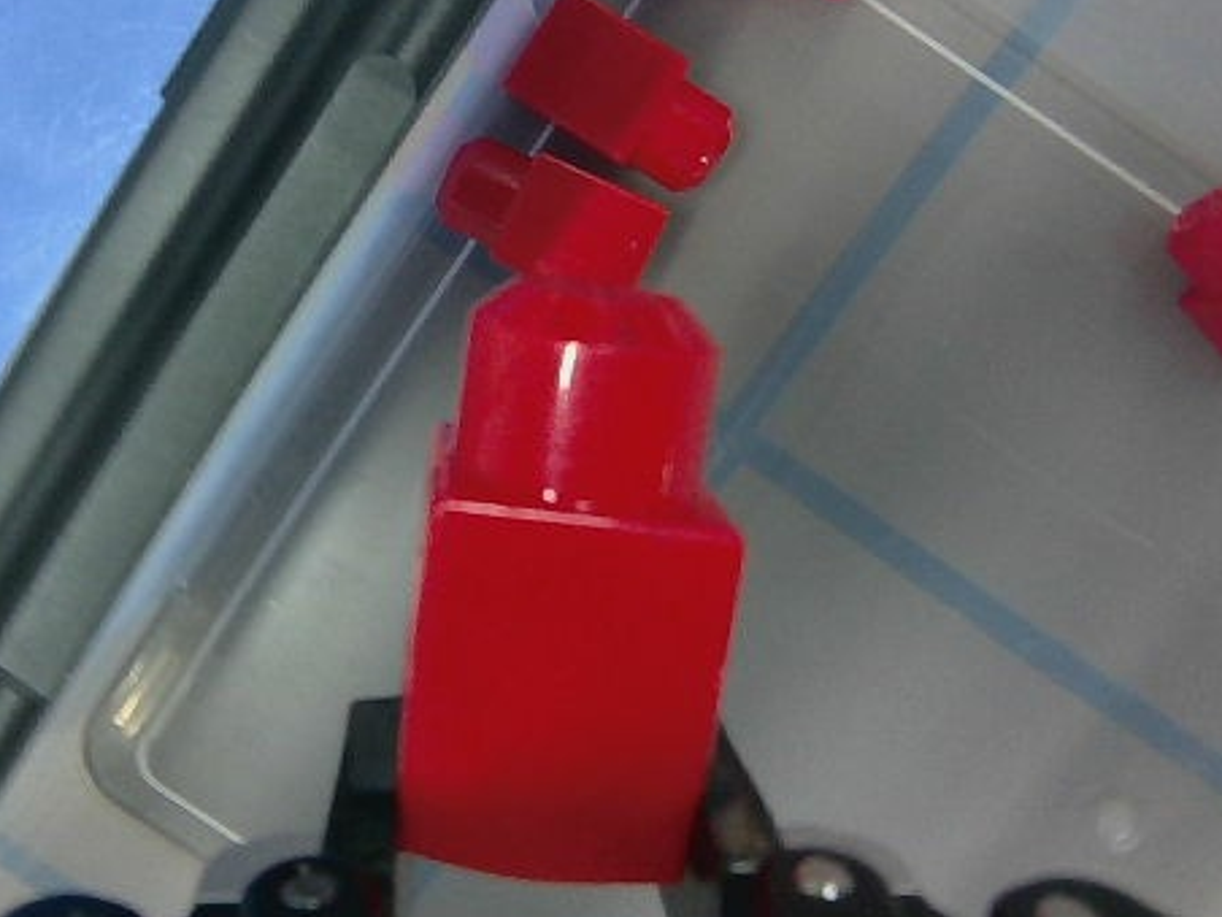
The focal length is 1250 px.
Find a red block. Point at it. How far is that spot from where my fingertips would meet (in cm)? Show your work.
Where the fingertips would meet: at (529, 774), depth ≈ 16.0 cm
Red block: at (582, 561), depth ≈ 12.1 cm
Forward = object depth - fingertip depth = 12.1 - 16.0 = -3.9 cm
Right of the fingertips ≈ 0.2 cm
Down from the fingertips ≈ -3.5 cm
Total distance = √(forward² + right² + down²) = √((-3.9)² + 0.2² + (-3.5)²) = 5.2 cm
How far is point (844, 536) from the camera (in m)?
0.357
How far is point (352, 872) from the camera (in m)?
0.115
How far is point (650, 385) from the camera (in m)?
0.123
